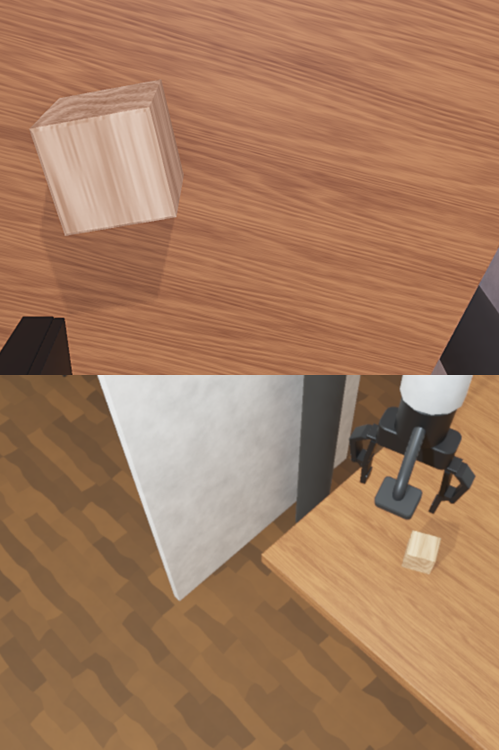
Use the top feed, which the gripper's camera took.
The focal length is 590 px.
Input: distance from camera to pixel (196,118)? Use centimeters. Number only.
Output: 24.6
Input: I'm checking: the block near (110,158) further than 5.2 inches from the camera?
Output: yes
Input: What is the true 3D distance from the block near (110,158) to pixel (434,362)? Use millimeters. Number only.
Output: 199
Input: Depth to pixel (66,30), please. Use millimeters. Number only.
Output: 229
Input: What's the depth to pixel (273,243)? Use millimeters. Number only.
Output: 271
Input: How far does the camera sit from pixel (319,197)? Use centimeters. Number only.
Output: 26.3
